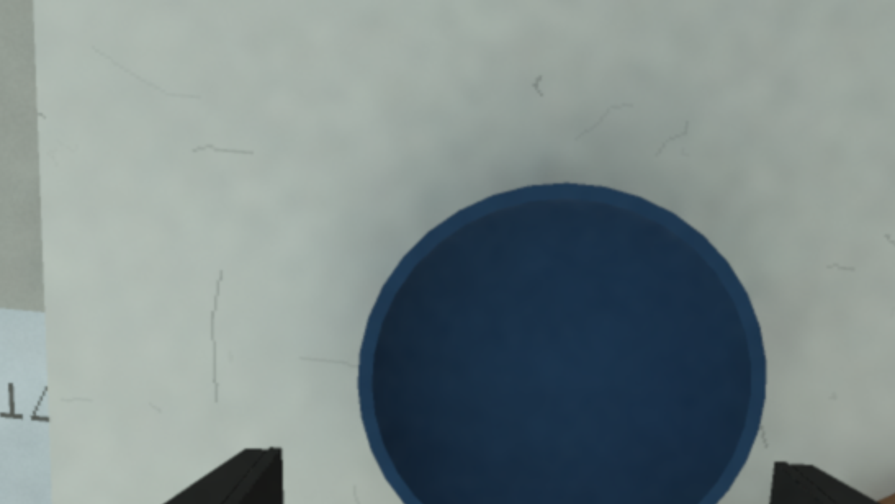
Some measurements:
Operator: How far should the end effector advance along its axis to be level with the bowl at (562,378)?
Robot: approx. 1.7 in
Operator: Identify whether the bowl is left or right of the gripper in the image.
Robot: right
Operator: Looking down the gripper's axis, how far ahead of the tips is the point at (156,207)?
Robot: approx. 2.0 in
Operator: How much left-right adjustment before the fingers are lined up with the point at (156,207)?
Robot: 3.3 in to the left
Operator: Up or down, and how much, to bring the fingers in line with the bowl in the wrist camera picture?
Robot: 0.3 in up
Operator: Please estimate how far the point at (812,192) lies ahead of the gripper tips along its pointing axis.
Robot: approx. 1.7 in
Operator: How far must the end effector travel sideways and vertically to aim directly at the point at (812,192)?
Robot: 2.7 in to the right / 2.0 in up
